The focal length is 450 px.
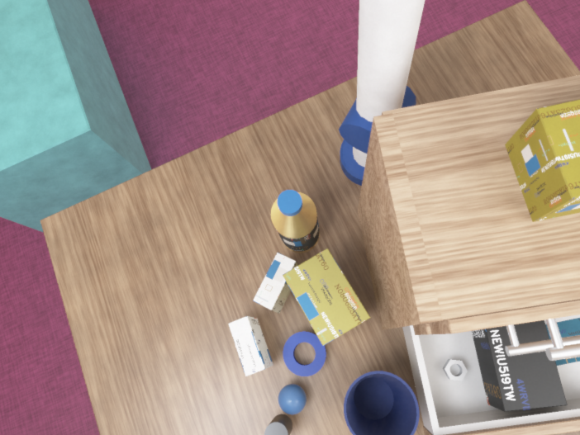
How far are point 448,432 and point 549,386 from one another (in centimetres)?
13.3

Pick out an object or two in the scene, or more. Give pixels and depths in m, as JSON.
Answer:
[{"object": "box", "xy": [517, 371], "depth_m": 0.566}, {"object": "ball", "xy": [292, 399], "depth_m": 0.624}, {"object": "bottle", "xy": [296, 220], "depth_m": 0.571}]

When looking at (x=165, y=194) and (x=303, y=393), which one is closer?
(x=303, y=393)

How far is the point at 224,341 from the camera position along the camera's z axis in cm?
69.2

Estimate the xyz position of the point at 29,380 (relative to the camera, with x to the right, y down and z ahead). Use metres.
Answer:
(-0.838, 0.523, 1.456)

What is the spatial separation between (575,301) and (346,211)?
0.383 meters

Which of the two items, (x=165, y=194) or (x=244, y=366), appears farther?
(x=165, y=194)

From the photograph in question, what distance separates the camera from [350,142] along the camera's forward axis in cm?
61.4

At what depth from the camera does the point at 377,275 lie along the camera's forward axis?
599 millimetres

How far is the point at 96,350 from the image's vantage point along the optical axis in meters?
0.707

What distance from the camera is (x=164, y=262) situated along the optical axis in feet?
2.403

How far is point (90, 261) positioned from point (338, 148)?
1.476 feet

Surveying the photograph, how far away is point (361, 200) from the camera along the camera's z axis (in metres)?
0.638

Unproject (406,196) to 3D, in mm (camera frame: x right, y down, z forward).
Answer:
(100, -19, 393)

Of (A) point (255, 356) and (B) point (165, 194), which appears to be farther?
(B) point (165, 194)

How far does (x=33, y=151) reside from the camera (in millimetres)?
1137

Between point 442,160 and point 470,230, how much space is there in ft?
0.214

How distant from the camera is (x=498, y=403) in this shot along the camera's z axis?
0.573m
